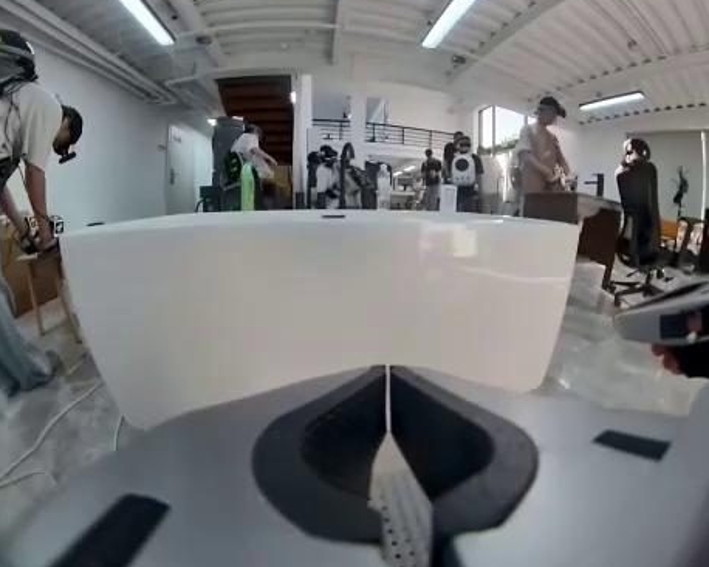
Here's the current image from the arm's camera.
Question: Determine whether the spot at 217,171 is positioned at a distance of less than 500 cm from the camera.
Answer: Yep.

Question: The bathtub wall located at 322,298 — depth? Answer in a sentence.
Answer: The z-distance from the camera to the bathtub wall located at 322,298 is 45.5 cm.

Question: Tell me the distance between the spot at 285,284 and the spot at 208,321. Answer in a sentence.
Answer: Between the spot at 285,284 and the spot at 208,321, the distance is 18.5 cm.

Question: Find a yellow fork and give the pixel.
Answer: There isn't a yellow fork in this view.

